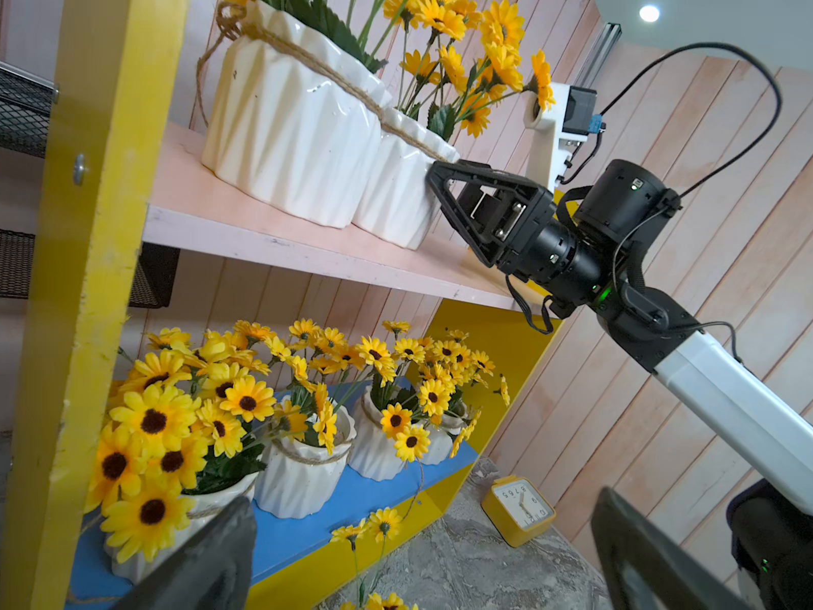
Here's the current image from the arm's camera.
[request] Turn this picture through a half turn: is the twine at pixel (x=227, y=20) then on the left or right of it?
[reply] right
[request] If this image were spun half a turn, would the gripper appear left of the twine?
[reply] yes
